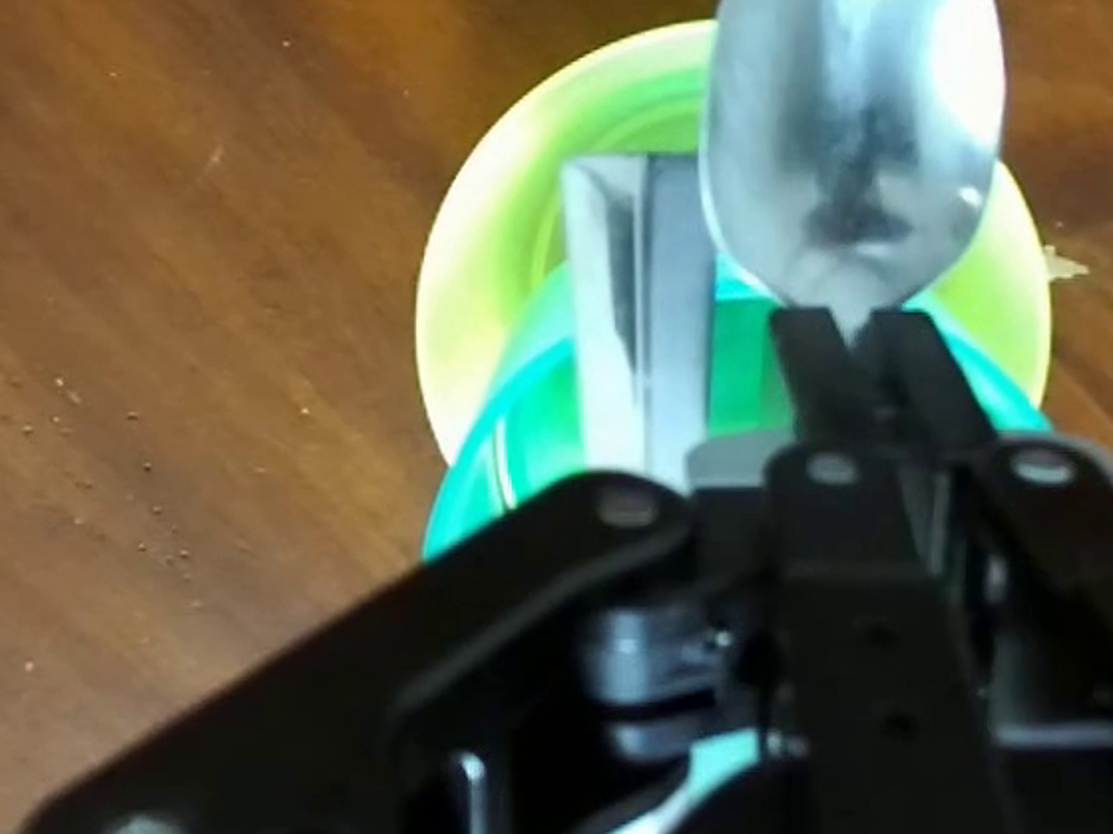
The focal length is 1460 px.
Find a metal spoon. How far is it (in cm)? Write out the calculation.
Pixel: (853, 74)
Opposite edges: (710, 63), (1002, 106)
Size in pixels = √((1002 − 710)² + (106 − 63)²) = 295 px
Actual size ≈ 3.3 cm
Distance = focal length × actual size ÷ size in pixels = 1460 × 3.3 ÷ 295 = 16.3 cm
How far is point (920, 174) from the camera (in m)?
0.165
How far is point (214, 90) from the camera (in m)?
0.319
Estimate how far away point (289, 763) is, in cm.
9.1
